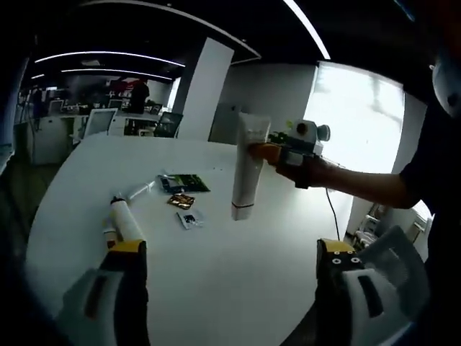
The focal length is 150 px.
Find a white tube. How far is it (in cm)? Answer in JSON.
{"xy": [253, 127], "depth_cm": 21.7}
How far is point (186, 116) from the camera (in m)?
2.699
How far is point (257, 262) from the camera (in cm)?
26.6
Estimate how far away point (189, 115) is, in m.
2.734
